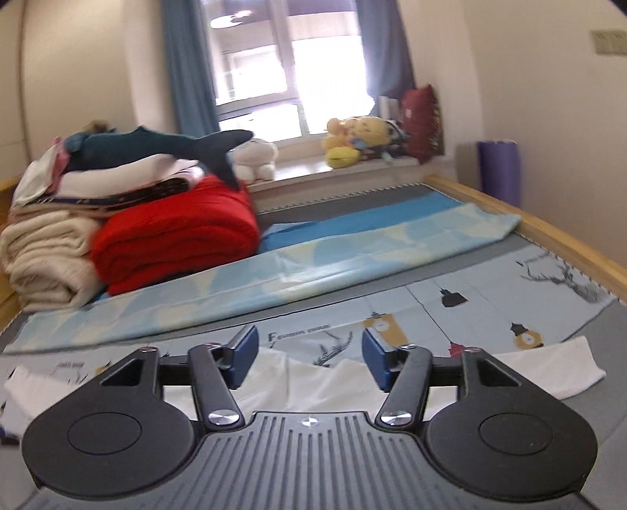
Q: If I'm looking through this camera, how far away is point (x=104, y=54) in meters? Round it. Leave out the unit.
A: 0.92
Q: Judging from the image, how far is point (x=192, y=334) from point (x=198, y=190) in meters? Round it. Leave out the unit.
A: 0.51
Q: Is point (x=198, y=190) further back in the scene than point (x=179, y=54)?
A: no
